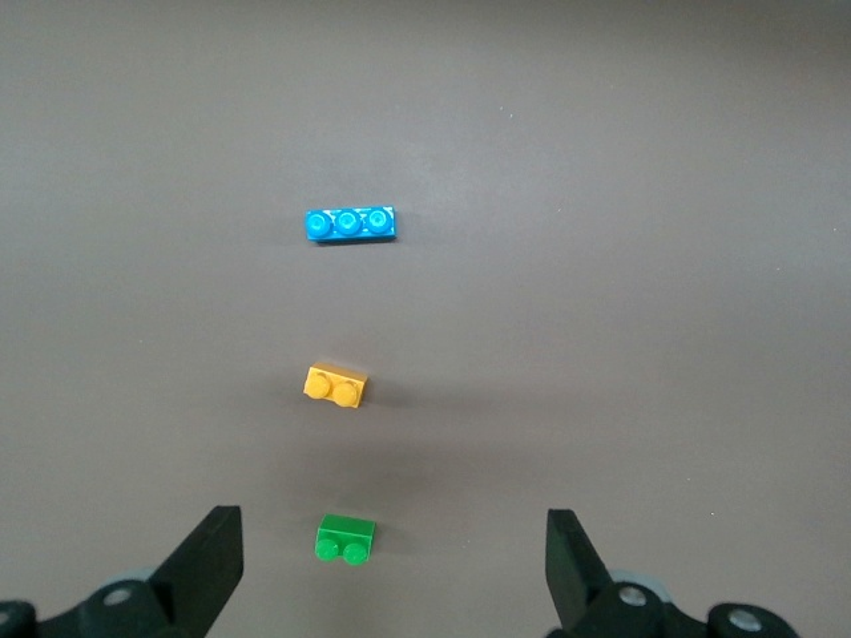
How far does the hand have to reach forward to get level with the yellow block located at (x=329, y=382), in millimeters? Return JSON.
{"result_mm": 397}
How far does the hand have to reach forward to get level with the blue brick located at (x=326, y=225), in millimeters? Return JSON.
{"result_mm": 386}
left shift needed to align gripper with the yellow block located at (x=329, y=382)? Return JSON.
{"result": true}
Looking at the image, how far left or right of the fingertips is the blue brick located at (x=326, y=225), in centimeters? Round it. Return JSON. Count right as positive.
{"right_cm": -10}
